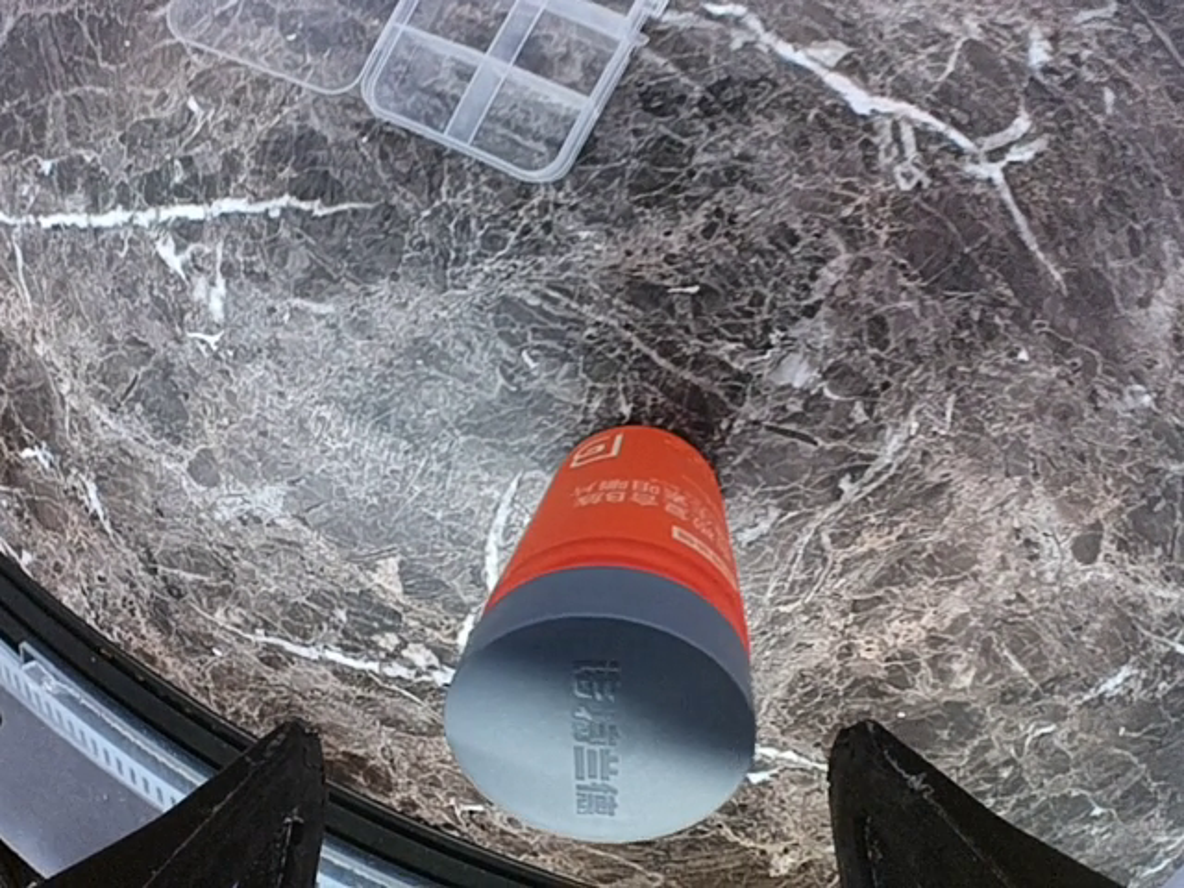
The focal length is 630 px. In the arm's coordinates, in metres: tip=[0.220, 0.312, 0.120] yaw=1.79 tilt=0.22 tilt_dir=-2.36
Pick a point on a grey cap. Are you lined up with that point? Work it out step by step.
Grey cap: at (598, 713)
Spot straight below the gripper: (576, 766)
Gap right in the picture ≈ 0.003 m
Gap up in the picture ≈ 0.013 m
Picture right, in the arm's axes = (cos(yaw), sin(yaw)) = (cos(1.79), sin(1.79)) = (-0.217, 0.976)
Picture up, in the arm's axes = (-sin(yaw), cos(yaw)) = (-0.976, -0.217)
Move = gap right * picture right + gap up * picture up = 0.003 * (-0.217, 0.976) + 0.013 * (-0.976, -0.217) = (-0.013, 0.000) m
Goal = tip + move = (0.220, 0.312) + (-0.013, 0.000) = (0.207, 0.312) m
Length of the move = sqrt((-0.013)^2 + 0.000^2) = 0.013 m
Lined up (within 0.02 m)? 0.013 < 0.02, so yes
